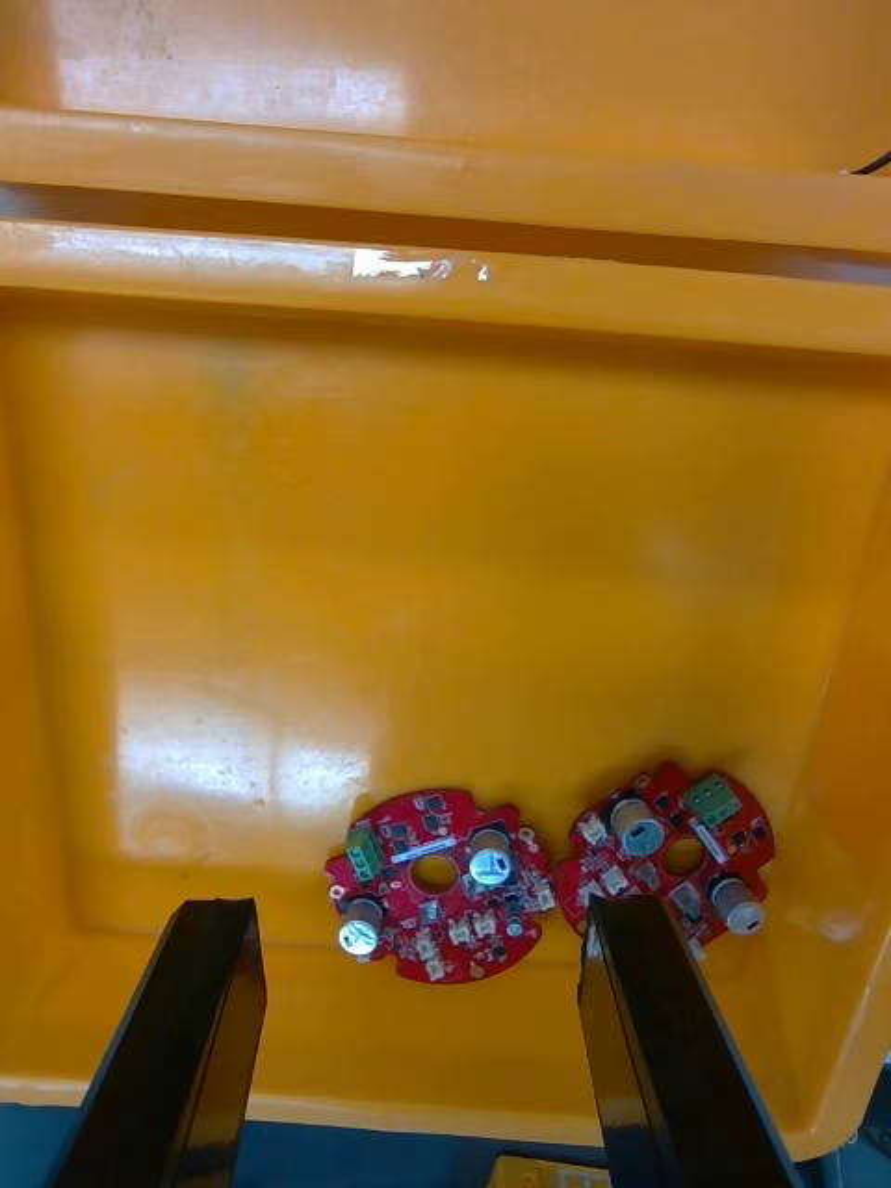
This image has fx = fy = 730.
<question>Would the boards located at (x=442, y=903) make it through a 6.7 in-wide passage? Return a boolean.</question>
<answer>True</answer>
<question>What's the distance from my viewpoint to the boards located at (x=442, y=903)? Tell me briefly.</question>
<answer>Roughly 11.9 in from the viewpoint.</answer>
